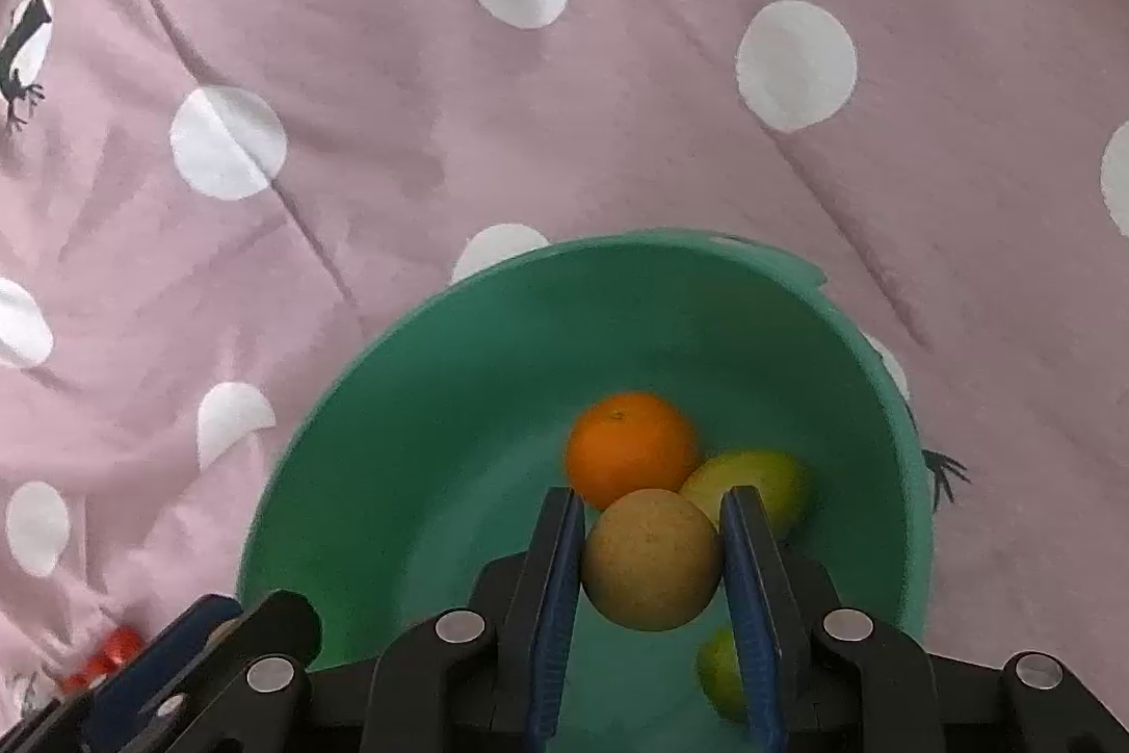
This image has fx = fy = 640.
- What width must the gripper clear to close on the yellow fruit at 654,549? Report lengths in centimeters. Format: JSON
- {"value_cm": 2.4}
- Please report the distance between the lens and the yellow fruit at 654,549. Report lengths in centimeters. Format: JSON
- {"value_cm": 10.4}
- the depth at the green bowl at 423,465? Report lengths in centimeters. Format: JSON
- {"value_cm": 23.5}
